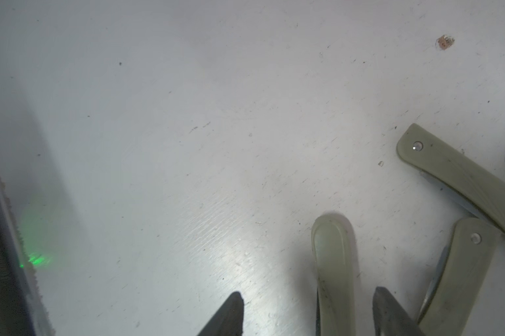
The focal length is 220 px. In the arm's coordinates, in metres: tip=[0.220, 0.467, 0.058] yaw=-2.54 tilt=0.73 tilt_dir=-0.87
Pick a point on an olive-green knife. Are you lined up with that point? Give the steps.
Olive-green knife: pixel (333, 279)
Going straight down, the gripper lands at: (300, 283)
Error right in the picture ≈ 0.019 m
Error up in the picture ≈ 0.004 m
Picture right, in the arm's axes = (cos(yaw), sin(yaw)) = (cos(-2.54), sin(-2.54)) = (-0.824, -0.566)
Picture up, in the arm's axes = (-sin(yaw), cos(yaw)) = (0.566, -0.824)
Move = error right × picture right + error up × picture up = 0.019 × (-0.824, -0.566) + 0.004 × (0.566, -0.824) = (-0.013, -0.014) m
Goal = tip + move = (0.220, 0.467) + (-0.013, -0.014) = (0.207, 0.453) m
Distance to move = √((-0.013)² + (-0.014)²) = 0.019 m
Lined up (within 0.02 m)? 0.019 < 0.02, so yes
